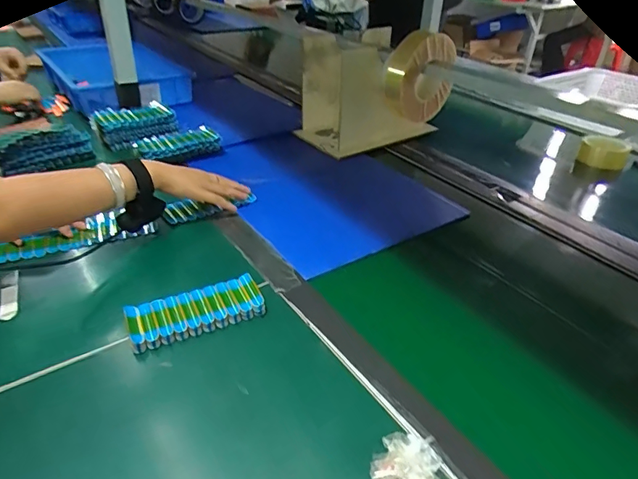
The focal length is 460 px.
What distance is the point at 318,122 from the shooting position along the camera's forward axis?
1.071 metres

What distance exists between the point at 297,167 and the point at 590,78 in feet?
3.230

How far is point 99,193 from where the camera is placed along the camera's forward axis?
1.882 ft

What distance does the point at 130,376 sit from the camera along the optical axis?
491mm

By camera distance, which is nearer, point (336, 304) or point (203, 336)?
point (203, 336)

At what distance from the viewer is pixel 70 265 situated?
0.601m

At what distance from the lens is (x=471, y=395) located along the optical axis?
0.683 meters

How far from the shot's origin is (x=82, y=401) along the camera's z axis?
46.8 centimetres

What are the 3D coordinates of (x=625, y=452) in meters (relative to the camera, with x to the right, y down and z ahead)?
(0.442, 0.306, 0.668)

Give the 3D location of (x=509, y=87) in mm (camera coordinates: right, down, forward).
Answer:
(594, -474, 1446)

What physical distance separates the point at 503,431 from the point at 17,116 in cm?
115.4

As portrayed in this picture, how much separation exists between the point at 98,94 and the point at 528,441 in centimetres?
105.3

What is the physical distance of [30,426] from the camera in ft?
1.457

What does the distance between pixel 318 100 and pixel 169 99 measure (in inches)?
15.75

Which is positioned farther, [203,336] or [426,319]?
[426,319]

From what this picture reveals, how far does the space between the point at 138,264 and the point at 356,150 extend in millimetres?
537

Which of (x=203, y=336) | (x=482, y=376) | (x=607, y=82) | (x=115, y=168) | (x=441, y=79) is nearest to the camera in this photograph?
(x=203, y=336)

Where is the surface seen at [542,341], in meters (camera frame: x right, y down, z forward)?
(0.328, 0.150, 0.679)

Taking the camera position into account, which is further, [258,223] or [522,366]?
[258,223]

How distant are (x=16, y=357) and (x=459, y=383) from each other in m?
0.566

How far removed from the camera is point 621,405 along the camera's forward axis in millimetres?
675

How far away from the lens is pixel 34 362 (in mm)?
488

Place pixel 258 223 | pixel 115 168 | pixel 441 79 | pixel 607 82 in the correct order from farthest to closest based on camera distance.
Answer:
pixel 607 82
pixel 441 79
pixel 258 223
pixel 115 168
